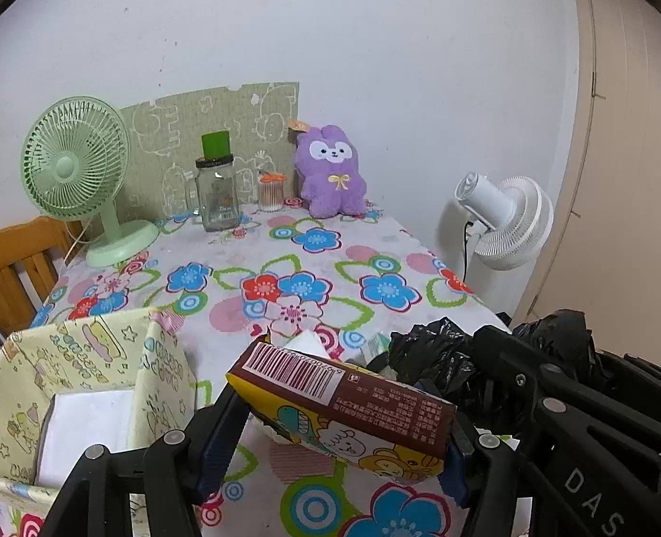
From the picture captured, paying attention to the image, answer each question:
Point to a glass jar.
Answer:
(216, 195)

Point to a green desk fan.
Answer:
[76,171]

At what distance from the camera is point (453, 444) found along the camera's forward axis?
0.223ft

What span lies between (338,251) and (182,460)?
0.419 m

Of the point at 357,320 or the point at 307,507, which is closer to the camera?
the point at 307,507

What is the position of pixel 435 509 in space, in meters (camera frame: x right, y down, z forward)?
(0.080, 0.175, 0.152)

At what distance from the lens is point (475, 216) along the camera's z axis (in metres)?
0.711

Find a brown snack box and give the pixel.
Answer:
(345, 409)

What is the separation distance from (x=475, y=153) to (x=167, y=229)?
85.8 cm

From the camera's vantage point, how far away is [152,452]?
0.187 feet

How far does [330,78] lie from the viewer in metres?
0.568

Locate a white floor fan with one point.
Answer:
[503,219]

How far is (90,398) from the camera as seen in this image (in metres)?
0.197

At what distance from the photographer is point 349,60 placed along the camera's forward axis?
55.3 centimetres

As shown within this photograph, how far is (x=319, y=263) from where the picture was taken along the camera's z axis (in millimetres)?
435

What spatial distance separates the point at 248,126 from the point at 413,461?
661mm

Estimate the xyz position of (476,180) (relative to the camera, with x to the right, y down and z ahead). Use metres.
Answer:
(0.361, -0.230, 0.650)

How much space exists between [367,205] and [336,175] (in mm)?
122

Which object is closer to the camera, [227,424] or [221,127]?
[227,424]

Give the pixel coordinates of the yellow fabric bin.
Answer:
[73,386]

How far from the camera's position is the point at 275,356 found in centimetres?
9.1

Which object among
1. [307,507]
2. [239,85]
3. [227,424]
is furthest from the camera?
[239,85]

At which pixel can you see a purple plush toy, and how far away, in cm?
(331, 171), 56.5 cm
